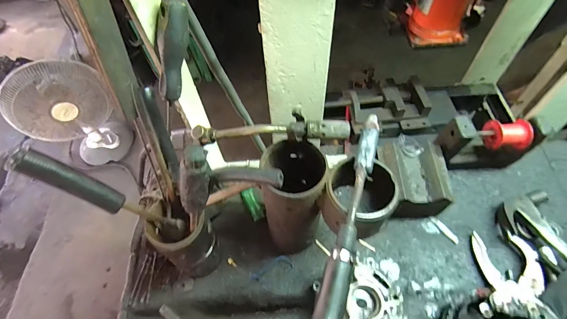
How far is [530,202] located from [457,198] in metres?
0.116

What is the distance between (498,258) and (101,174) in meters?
1.894

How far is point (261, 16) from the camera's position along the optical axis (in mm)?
527

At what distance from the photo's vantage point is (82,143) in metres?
1.750

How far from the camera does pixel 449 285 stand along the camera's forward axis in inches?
20.89

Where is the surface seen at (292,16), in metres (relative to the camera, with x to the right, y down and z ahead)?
(0.015, -0.244, 0.533)

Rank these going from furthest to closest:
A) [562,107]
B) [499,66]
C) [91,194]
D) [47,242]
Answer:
[47,242] → [499,66] → [562,107] → [91,194]

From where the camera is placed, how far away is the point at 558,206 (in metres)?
0.596

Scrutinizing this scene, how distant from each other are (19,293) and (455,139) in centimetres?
177.8

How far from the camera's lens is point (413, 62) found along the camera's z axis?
1788mm

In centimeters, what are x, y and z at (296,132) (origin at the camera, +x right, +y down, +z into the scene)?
(1.7, -3.4, 39.5)

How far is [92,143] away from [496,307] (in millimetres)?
1906

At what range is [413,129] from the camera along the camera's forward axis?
2.878 ft

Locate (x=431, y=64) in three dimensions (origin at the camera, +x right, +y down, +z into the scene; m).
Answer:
(0.820, -0.524, 1.723)

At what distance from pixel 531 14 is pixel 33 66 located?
1.766 meters

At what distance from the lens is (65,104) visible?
1363mm

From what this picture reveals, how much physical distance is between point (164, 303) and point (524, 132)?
684mm

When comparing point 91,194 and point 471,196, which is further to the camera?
point 471,196

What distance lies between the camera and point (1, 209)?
1.829 metres

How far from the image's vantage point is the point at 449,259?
55.3 centimetres

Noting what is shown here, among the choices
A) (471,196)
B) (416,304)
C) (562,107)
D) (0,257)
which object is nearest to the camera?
(416,304)

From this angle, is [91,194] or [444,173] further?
[444,173]
